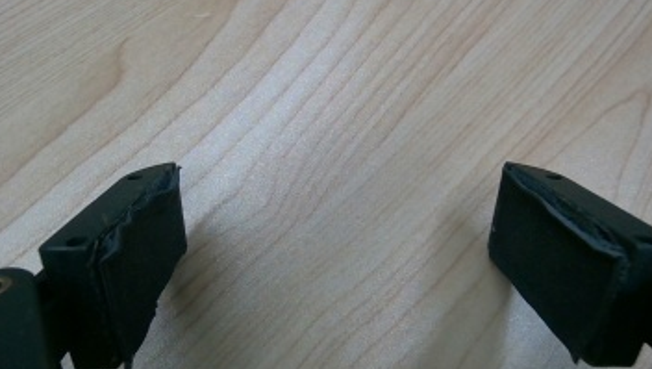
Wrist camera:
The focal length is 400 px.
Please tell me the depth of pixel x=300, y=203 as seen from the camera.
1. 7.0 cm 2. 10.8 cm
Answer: 2. 10.8 cm
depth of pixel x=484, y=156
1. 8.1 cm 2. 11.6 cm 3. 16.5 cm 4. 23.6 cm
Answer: 2. 11.6 cm
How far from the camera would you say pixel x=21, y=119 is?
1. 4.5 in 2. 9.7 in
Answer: 1. 4.5 in
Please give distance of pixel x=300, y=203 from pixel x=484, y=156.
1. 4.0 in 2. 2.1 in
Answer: 2. 2.1 in
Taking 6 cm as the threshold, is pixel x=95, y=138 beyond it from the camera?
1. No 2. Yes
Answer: 2. Yes
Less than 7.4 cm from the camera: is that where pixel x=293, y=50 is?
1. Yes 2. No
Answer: 2. No
